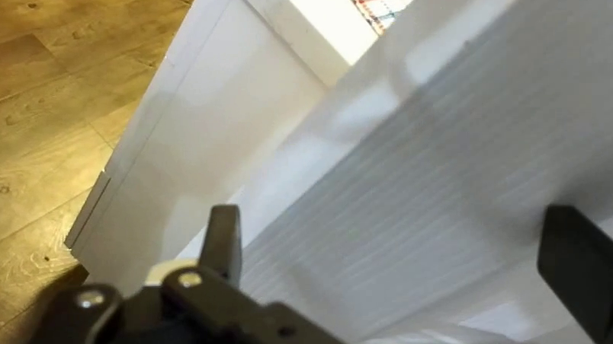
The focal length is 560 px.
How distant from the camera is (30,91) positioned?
1.374 meters

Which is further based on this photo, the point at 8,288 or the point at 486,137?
the point at 8,288

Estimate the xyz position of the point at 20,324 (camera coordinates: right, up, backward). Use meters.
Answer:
(-0.562, -0.300, -1.079)

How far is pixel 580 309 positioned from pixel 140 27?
173.5cm

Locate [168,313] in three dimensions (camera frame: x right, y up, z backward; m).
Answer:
(-0.028, -0.028, -0.111)

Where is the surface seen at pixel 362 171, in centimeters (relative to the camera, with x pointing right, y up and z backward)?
(1.5, 0.0, -15.4)

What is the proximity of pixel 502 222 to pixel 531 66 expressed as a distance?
5.4 centimetres

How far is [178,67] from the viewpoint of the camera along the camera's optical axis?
71.2cm

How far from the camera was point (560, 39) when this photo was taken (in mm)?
120

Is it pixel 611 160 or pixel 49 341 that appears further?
pixel 611 160

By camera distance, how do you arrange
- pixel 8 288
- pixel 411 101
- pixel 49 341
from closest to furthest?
pixel 49 341, pixel 411 101, pixel 8 288

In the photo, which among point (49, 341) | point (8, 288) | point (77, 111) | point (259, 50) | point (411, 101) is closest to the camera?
point (49, 341)

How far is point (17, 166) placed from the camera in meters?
1.254

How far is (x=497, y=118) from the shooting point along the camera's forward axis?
0.137 metres

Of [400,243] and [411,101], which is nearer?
[411,101]

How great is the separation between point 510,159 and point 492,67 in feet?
0.098

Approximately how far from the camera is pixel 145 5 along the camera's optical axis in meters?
1.768

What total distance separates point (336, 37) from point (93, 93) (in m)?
1.090

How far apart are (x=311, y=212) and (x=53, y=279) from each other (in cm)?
114.6

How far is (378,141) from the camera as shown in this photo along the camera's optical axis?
14.6 cm

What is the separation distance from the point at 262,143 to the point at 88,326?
0.597 m

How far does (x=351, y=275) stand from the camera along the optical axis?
0.188 metres

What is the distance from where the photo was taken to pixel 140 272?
3.270 ft
